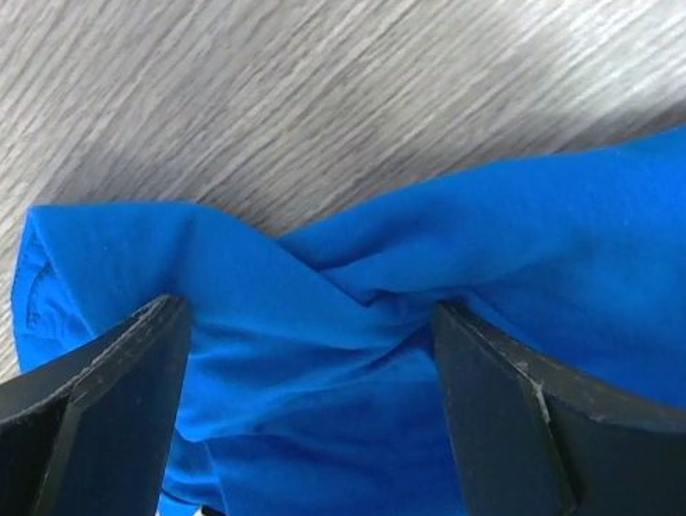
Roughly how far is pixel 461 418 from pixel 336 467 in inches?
2.51

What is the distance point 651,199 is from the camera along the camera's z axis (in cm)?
12.6

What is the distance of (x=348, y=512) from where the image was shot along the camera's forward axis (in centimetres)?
17.8

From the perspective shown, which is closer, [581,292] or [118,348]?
[118,348]

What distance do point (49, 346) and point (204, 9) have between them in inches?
4.18

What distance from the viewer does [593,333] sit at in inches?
5.67

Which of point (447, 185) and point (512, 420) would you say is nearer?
point (512, 420)

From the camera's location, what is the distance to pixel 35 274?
0.151 metres

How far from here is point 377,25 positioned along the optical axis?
0.126m

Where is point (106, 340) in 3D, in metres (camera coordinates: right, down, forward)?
(-0.047, 0.016, 0.107)

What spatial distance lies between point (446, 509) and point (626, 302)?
0.282 feet

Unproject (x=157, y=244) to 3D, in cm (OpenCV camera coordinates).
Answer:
(-4.9, -0.4, 14.3)

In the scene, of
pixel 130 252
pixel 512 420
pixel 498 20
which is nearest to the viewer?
pixel 512 420

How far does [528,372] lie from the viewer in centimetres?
9.4

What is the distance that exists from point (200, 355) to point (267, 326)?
26 millimetres

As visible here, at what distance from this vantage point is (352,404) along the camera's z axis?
0.164 meters

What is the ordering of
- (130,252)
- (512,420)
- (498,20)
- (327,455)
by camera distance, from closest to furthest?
(512,420)
(498,20)
(130,252)
(327,455)

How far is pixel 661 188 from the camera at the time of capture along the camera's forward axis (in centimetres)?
12.5

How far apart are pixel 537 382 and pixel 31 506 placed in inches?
2.93

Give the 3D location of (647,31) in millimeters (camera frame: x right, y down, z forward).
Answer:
(66, -49, 119)

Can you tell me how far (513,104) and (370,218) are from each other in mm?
43

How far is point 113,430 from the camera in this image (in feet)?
0.309

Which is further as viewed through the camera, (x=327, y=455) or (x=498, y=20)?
(x=327, y=455)
